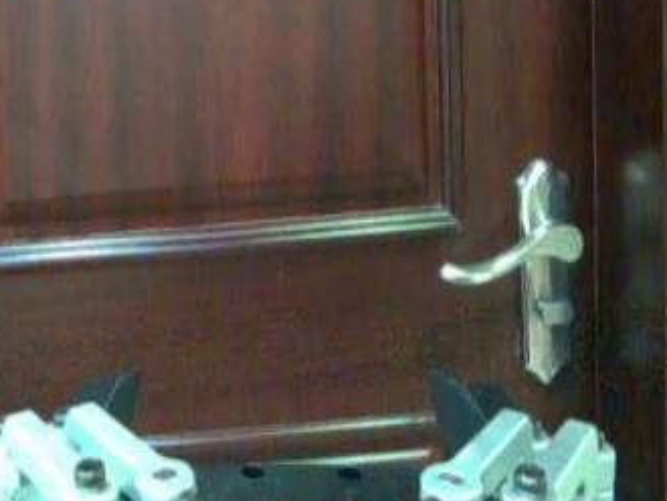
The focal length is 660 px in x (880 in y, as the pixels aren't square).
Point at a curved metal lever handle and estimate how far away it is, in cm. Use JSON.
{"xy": [556, 241], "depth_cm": 52.3}
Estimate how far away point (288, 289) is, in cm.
57.0
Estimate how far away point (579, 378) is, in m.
0.567
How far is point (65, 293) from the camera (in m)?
0.568
